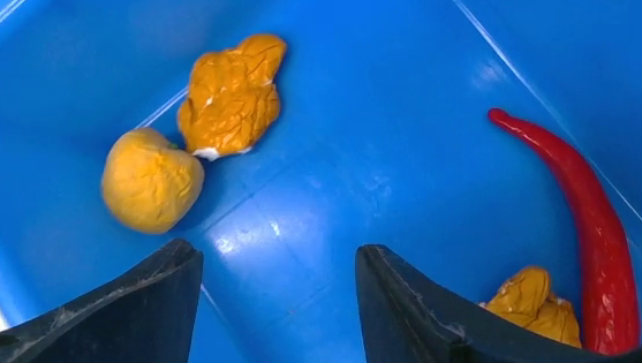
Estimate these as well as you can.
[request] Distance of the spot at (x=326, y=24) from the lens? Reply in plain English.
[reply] The camera's distance to the spot at (x=326, y=24) comes out to 32 cm.
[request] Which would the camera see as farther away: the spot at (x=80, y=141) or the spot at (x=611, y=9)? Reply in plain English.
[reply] Seen from the camera, of the spot at (x=80, y=141) and the spot at (x=611, y=9) the further one is the spot at (x=80, y=141).
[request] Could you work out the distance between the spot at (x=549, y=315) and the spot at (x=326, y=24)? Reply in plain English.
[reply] The real-world distance between the spot at (x=549, y=315) and the spot at (x=326, y=24) is approximately 22 cm.
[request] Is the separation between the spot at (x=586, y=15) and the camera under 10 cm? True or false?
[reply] false
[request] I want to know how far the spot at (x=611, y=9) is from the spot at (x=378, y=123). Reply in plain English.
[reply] The distance separating the spot at (x=611, y=9) and the spot at (x=378, y=123) is roughly 13 cm.
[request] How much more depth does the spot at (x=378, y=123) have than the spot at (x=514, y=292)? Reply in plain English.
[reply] The spot at (x=378, y=123) sits deeper in the scene than the spot at (x=514, y=292), by 4 cm.
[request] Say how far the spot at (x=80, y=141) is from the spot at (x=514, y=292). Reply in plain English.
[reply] The distance from the spot at (x=80, y=141) to the spot at (x=514, y=292) is 27 cm.
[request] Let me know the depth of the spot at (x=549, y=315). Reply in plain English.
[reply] Measured from the camera, the spot at (x=549, y=315) is 27 cm away.
